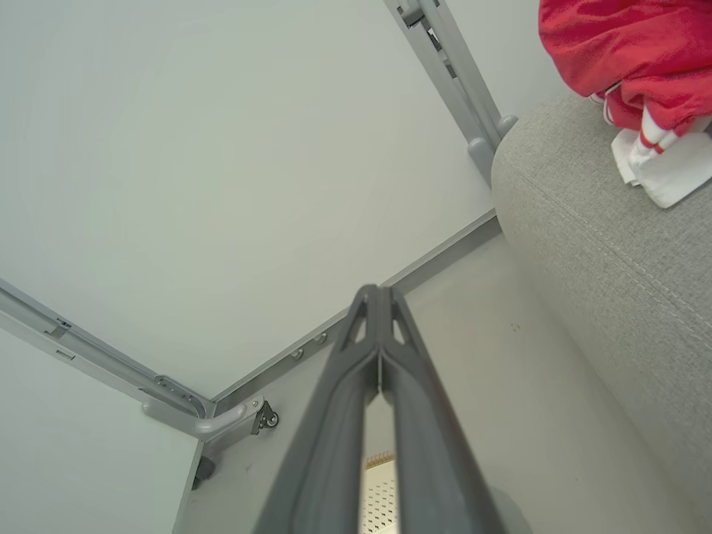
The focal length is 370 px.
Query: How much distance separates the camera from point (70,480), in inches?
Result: In camera coordinates, point (70,480) has a depth of 25.0 inches.
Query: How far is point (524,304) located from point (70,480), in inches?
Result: The direct distance between point (524,304) and point (70,480) works out to 34.0 inches.
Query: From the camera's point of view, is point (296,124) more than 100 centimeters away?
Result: No.
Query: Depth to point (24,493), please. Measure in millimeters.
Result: In camera coordinates, point (24,493) has a depth of 574 millimeters.
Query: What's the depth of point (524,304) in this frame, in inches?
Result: The estimated depth of point (524,304) from the camera is 24.9 inches.
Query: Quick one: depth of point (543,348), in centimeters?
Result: Point (543,348) has a depth from the camera of 55.9 centimeters.
